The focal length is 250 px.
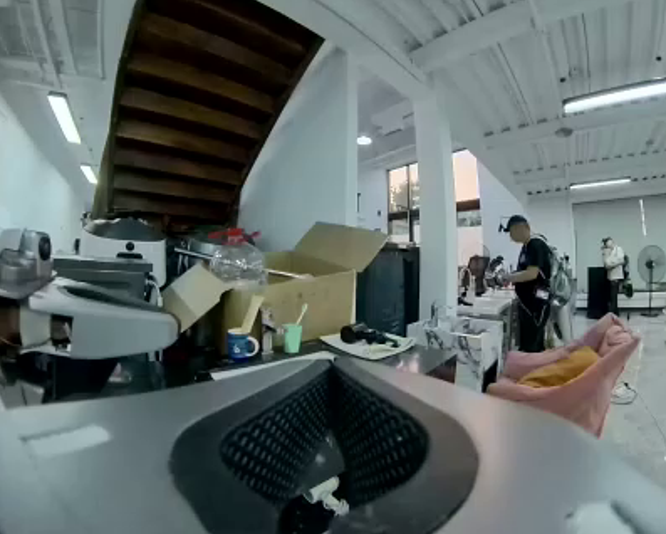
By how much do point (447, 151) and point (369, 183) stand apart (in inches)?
174.25

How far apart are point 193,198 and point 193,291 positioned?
1.85 metres

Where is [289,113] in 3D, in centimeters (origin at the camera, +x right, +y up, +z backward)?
(-38.9, 134.5, -196.1)

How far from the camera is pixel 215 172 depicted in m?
2.18

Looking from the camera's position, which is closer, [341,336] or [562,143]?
[341,336]

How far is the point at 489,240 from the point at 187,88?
597.7 centimetres

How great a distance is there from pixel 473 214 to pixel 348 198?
5432mm

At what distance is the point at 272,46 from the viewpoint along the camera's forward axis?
4.453 ft

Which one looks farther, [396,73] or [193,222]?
[193,222]

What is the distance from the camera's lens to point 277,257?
146.5 cm

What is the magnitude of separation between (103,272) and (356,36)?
1843 mm

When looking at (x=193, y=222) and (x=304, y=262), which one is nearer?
(x=304, y=262)

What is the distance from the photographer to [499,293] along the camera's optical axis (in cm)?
288.2

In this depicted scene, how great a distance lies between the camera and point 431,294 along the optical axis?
1.89 metres

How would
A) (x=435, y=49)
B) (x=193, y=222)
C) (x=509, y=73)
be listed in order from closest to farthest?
1. (x=435, y=49)
2. (x=509, y=73)
3. (x=193, y=222)

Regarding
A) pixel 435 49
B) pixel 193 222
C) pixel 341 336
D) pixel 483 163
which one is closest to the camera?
pixel 341 336

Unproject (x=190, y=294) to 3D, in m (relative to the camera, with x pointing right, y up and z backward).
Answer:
(-0.528, -0.112, -0.873)

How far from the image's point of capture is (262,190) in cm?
229.2

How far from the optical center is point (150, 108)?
1375 mm

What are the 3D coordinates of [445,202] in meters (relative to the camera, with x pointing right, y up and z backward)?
(0.864, 0.481, -1.796)

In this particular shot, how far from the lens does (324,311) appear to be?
1054 mm

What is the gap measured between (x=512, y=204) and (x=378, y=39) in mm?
4988

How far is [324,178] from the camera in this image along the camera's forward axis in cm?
157.4
